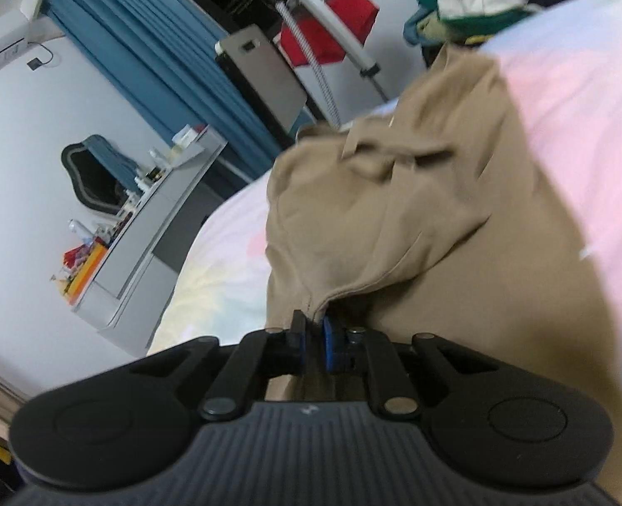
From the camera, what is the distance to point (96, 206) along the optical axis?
1.352m

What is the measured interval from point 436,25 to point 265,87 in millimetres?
689

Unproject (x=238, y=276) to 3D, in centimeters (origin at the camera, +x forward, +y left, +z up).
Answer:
(40.0, 9.6, -3.1)

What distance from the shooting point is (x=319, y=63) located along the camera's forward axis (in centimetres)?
108.5

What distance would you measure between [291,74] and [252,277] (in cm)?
102.0

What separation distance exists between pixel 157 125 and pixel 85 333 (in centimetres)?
146.4

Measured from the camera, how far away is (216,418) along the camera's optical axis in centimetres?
5.4

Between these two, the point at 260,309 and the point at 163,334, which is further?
the point at 163,334

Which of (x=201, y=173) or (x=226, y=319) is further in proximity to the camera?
(x=201, y=173)

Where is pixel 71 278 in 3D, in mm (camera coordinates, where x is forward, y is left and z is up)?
(1069, 1060, -121)

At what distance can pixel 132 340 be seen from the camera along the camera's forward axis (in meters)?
1.097

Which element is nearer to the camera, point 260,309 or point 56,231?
point 260,309

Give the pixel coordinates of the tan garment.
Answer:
(411, 217)

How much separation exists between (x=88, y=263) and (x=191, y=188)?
2.329 feet

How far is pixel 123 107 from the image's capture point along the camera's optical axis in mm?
1718

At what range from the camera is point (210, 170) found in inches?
80.08

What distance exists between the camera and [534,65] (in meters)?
0.226

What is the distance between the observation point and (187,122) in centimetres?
181.3
